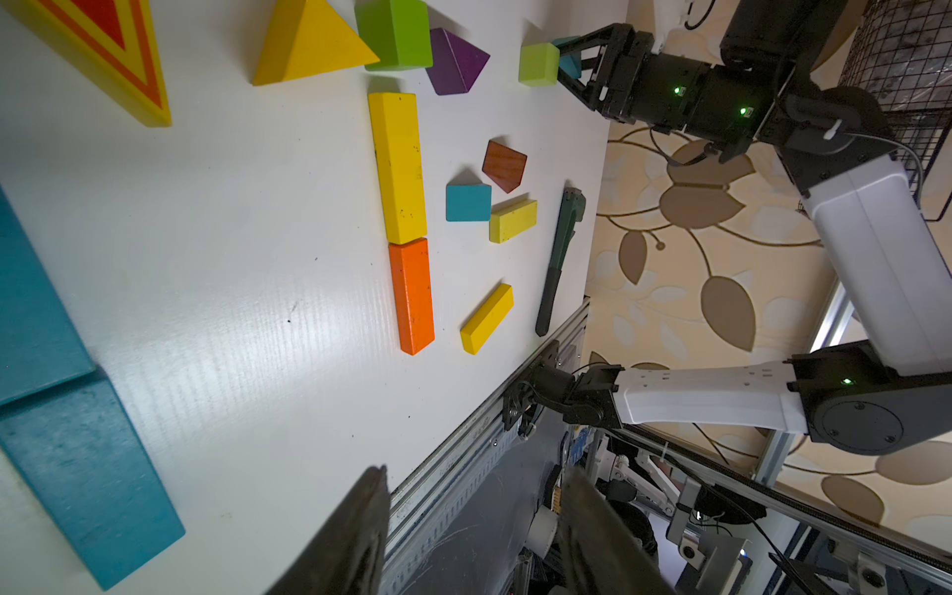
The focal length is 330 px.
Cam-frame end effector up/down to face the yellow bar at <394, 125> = up
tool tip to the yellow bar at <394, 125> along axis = 17.6 cm
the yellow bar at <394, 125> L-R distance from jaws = left 5.2 cm
